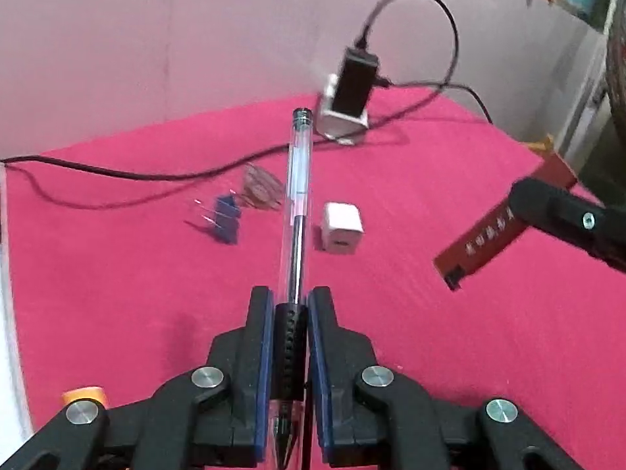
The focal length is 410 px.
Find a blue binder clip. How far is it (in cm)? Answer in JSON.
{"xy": [222, 217], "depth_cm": 28.9}
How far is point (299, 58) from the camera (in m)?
0.480
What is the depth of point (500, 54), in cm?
84.7
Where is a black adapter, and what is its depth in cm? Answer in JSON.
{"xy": [355, 88], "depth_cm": 41.2}
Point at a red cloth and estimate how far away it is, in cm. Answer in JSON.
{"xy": [424, 299], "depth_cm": 28.6}
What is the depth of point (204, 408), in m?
0.073
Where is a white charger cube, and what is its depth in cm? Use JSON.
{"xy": [341, 227], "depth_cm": 29.7}
